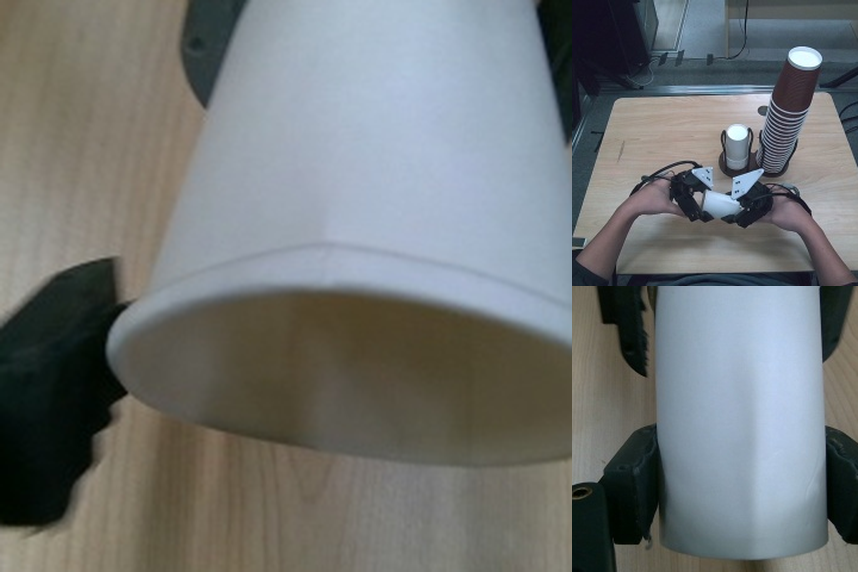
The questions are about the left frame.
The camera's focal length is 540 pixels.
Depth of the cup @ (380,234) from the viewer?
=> ~5.5 centimetres.
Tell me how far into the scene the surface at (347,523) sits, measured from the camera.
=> ~15.1 centimetres.
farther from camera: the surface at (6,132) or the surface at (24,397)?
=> The surface at (6,132).
